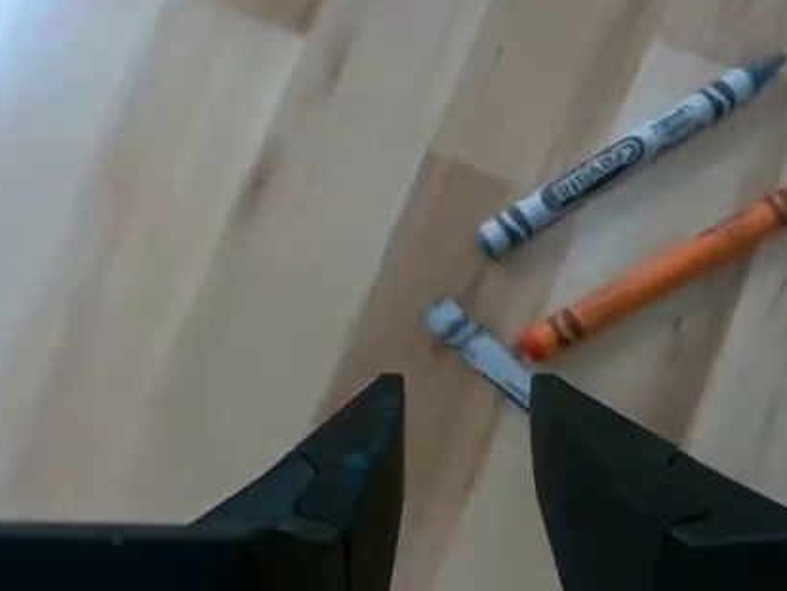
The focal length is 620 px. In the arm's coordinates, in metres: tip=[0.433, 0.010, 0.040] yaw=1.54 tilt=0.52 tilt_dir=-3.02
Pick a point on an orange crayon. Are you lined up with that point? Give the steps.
Orange crayon: pixel (685, 262)
Going straight down, the gripper lands at: (475, 406)
Gap right in the picture: about 0.052 m
Gap up in the picture: about 0.035 m
Picture right, in the arm's axes = (cos(yaw), sin(yaw)) = (cos(1.54), sin(1.54)) = (0.031, 1.000)
Picture up, in the arm's axes = (-sin(yaw), cos(yaw)) = (-1.000, 0.031)
Move = gap right * picture right + gap up * picture up = 0.052 * (0.031, 1.000) + 0.035 * (-1.000, 0.031) = (-0.033, 0.053) m
New position = tip + move = (0.433, 0.010) + (-0.033, 0.053) = (0.400, 0.063) m
Length of the move = sqrt((-0.033)^2 + 0.053^2) = 0.062 m
Lined up (within 0.02 m)? 0.062 >= 0.02, so no
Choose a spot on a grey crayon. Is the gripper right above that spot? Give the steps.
Grey crayon: pixel (475, 347)
Going straight down, the gripper lands at: (475, 406)
Gap right in the picture: about 0.000 m
Gap up in the picture: about 0.014 m
Picture right, in the arm's axes = (cos(yaw), sin(yaw)) = (cos(1.54), sin(1.54)) = (0.031, 1.000)
Picture up, in the arm's axes = (-sin(yaw), cos(yaw)) = (-1.000, 0.031)
Move = gap right * picture right + gap up * picture up = 0.000 * (0.031, 1.000) + 0.014 * (-1.000, 0.031) = (-0.014, 0.000) m
New position = tip + move = (0.433, 0.010) + (-0.014, 0.000) = (0.419, 0.010) m
Length of the move = sqrt((-0.014)^2 + 0.000^2) = 0.014 m
Lined up (within 0.02 m)? 0.014 < 0.02, so yes
